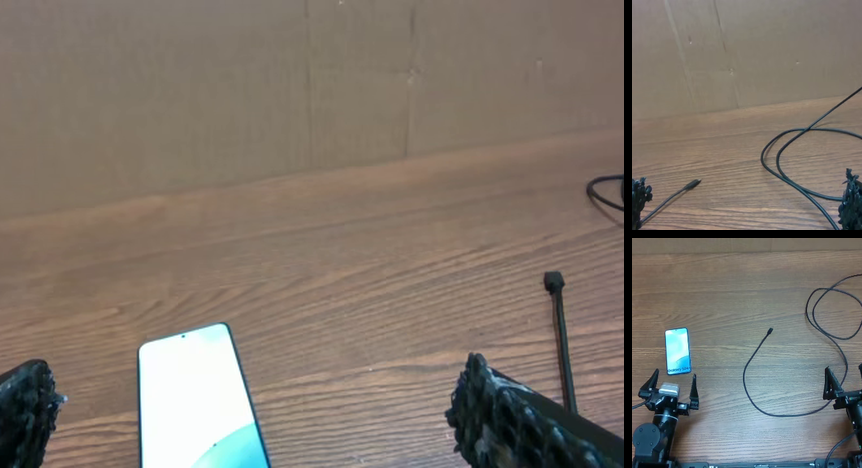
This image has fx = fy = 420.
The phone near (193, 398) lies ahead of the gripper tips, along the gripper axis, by 13.8 cm.
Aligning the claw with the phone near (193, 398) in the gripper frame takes 4.7 cm left and 15.5 cm down.
